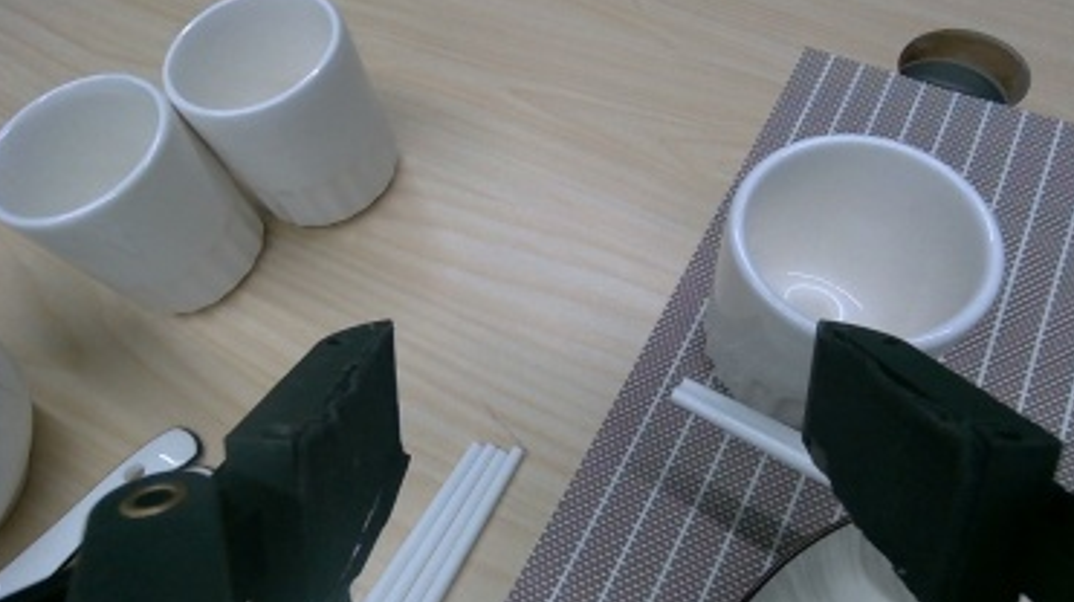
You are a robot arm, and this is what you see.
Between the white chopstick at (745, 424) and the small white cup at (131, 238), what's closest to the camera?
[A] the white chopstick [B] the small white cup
[A]
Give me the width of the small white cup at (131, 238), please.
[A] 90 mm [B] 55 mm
[B]
